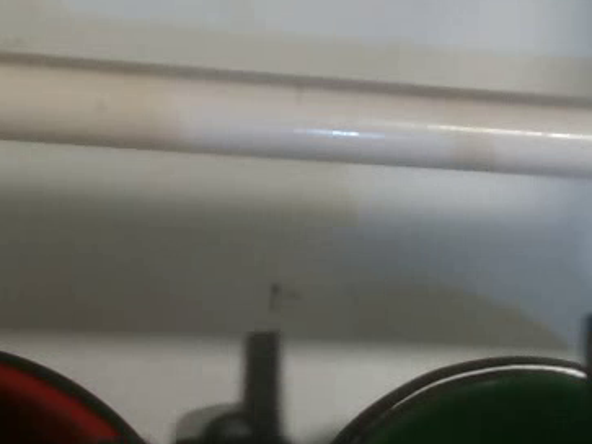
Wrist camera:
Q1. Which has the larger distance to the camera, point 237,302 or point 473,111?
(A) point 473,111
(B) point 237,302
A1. (B)

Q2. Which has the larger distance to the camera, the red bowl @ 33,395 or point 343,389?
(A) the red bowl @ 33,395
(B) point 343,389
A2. (B)

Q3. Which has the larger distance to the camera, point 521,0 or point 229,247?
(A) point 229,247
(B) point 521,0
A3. (B)

